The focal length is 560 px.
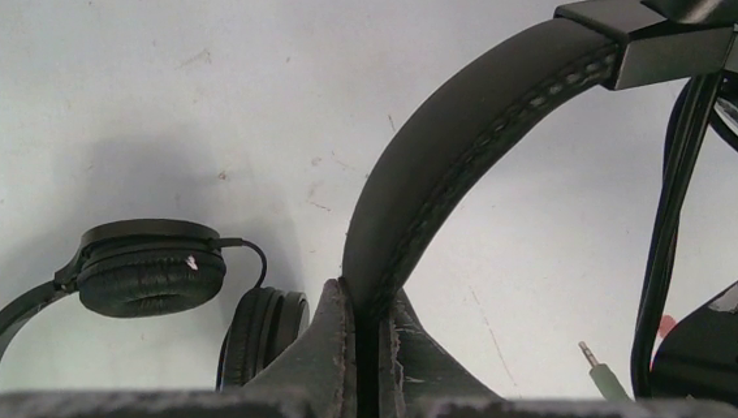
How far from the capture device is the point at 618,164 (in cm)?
35.5

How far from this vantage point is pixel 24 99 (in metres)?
0.317

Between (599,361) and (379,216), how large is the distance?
0.938 ft

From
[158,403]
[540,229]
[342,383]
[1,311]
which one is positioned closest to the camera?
[158,403]

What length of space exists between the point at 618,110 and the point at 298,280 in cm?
23.1

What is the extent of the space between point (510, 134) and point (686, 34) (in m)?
0.039

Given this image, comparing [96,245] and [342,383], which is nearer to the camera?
[342,383]

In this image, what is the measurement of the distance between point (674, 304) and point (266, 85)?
11.39 inches

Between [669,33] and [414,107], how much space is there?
0.245m

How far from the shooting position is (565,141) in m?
0.353

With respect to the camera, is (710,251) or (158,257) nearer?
(158,257)

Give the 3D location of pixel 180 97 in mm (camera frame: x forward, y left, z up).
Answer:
(327, 109, 64)

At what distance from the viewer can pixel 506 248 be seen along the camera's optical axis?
34.1 cm

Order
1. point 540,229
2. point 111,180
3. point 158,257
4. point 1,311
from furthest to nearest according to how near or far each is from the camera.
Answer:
1. point 540,229
2. point 111,180
3. point 1,311
4. point 158,257

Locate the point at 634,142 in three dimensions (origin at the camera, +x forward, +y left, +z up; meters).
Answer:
(0.358, -0.172, 0.043)

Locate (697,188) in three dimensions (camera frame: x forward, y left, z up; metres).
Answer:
(0.360, -0.215, 0.014)

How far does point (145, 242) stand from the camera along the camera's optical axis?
0.254m

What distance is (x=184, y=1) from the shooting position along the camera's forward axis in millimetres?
333

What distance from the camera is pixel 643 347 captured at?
0.177 metres

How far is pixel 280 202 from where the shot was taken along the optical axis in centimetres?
32.8

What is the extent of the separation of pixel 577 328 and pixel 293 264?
178 millimetres

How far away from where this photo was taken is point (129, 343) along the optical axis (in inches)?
12.20

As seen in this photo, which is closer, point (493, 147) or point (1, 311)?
point (493, 147)
